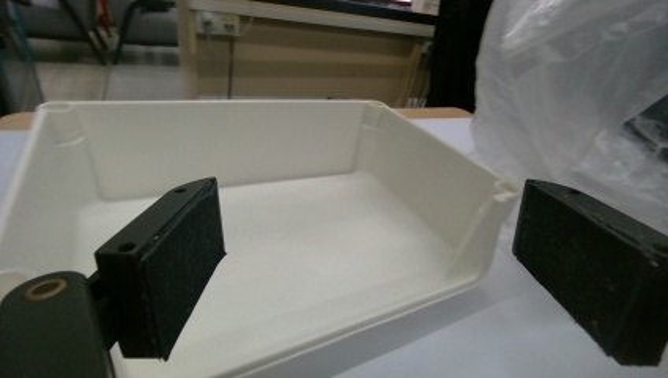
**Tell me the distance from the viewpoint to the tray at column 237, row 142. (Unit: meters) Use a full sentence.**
Along the camera's viewing axis, the tray at column 237, row 142 is 0.316 m out.

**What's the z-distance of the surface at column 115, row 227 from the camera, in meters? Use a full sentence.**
The surface at column 115, row 227 lies at roughly 0.256 m from the camera.

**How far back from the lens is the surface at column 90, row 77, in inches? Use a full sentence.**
Relative to the camera, the surface at column 90, row 77 sits at a depth of 91.7 in.

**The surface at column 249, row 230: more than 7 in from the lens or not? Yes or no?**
Yes

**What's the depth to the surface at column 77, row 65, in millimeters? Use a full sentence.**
The camera is separated from the surface at column 77, row 65 by 2515 mm.

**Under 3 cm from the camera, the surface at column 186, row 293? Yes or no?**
No

